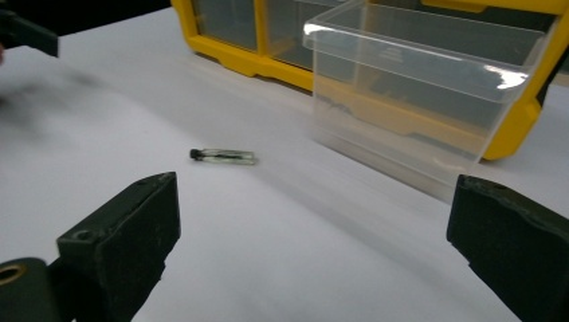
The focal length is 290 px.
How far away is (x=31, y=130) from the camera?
28.2 centimetres

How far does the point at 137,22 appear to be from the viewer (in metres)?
0.524

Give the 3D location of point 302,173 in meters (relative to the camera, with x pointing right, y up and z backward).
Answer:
(0.014, -0.010, -0.227)

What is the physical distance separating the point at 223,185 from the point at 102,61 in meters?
0.317

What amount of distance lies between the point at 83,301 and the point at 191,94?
0.956ft

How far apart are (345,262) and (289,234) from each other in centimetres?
3.9

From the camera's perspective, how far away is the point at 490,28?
0.597ft

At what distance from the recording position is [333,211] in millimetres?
198

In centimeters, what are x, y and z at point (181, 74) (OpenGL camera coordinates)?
(-12.7, 10.7, -36.1)

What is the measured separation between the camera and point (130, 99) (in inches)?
12.55

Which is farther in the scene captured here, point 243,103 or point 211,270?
point 243,103

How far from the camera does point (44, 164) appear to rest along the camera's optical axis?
245 mm

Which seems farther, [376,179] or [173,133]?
[173,133]

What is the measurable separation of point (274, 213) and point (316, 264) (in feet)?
0.148

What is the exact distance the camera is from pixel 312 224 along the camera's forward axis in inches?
7.52

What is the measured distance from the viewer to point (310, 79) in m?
0.297

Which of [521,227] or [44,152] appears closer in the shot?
[521,227]

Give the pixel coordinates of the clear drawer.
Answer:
[431, 101]
